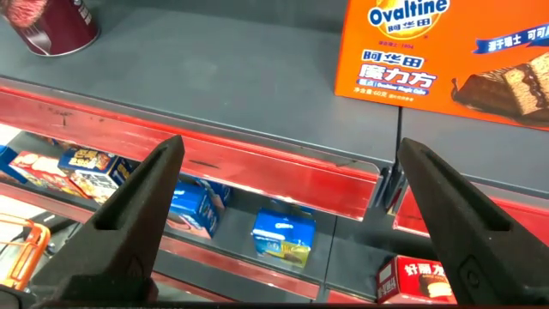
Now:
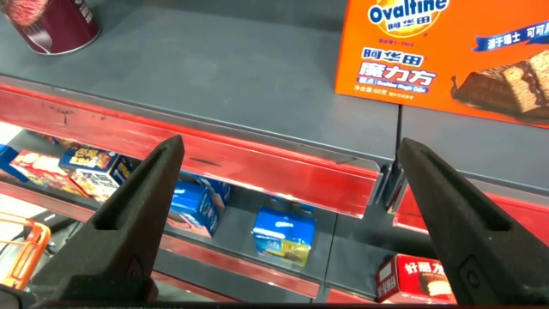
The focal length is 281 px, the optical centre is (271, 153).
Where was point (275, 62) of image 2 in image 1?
[275, 63]
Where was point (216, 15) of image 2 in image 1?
[216, 16]
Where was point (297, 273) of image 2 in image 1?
[296, 274]
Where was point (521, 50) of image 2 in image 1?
[522, 52]
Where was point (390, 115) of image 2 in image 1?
[390, 117]
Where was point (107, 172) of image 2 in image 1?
[106, 174]
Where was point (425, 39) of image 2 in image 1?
[426, 41]
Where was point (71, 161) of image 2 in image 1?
[70, 162]
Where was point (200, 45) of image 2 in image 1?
[199, 47]
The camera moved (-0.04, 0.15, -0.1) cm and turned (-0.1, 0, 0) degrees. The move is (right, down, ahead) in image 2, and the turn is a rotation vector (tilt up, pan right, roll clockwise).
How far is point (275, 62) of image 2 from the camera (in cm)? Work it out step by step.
Same point in image 1: (275, 63)
Lens distortion: small
Corrected for the turn = (275, 63) rotated by (0.1, 0, 0) degrees = (275, 62)
Disparity in x = 275 - 275 = 0 px, too small to triangulate
Depth ≈ 25.3 cm
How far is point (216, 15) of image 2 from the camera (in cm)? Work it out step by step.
Same point in image 1: (216, 16)
Lens distortion: small
Corrected for the turn = (216, 16) rotated by (0.1, 0, 0) degrees = (216, 15)
Disparity in x = 216 - 216 = 0 px, too small to triangulate
Depth ≈ 30.0 cm
